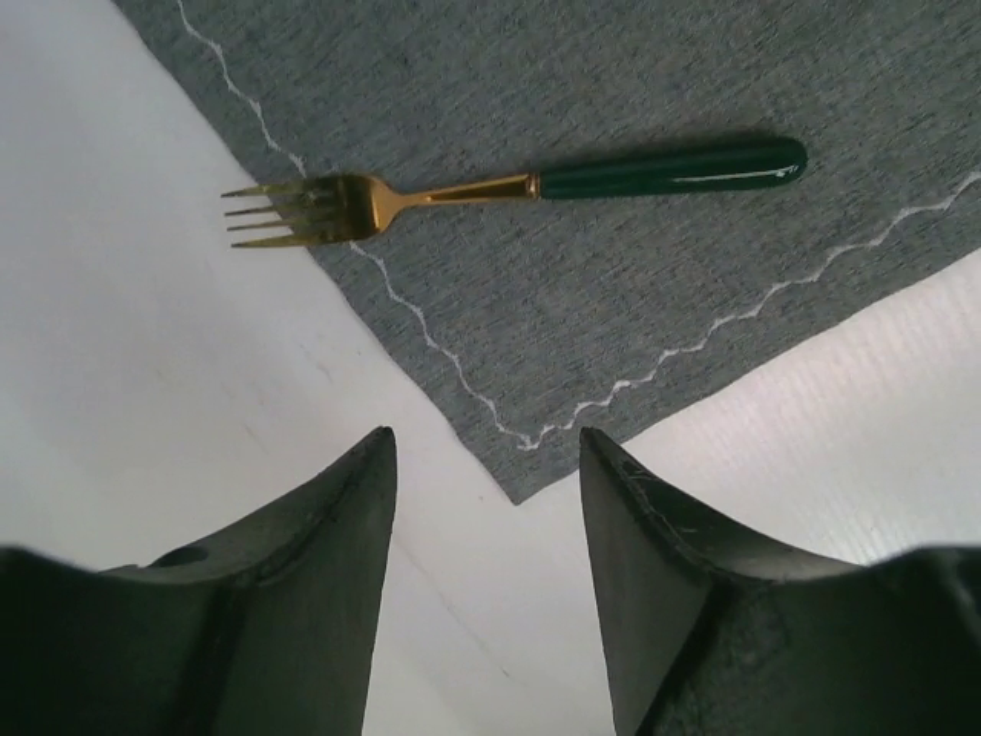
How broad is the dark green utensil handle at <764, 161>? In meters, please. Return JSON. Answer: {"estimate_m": 0.013}
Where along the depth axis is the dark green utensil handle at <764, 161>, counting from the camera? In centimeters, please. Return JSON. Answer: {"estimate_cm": 18.8}
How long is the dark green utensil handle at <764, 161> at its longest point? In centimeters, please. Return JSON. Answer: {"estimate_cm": 8.5}
